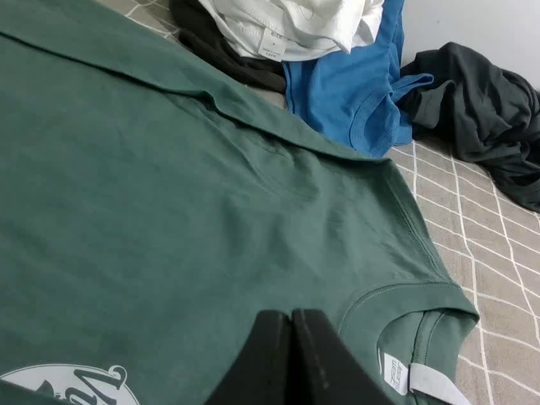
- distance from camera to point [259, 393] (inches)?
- about 3.3 inches
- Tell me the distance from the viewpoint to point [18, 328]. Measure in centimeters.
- about 27.1 centimeters
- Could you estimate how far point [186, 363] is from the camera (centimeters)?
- about 29.2 centimeters
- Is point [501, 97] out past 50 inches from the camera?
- no
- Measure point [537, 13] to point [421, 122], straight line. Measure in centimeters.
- about 21.0 centimeters
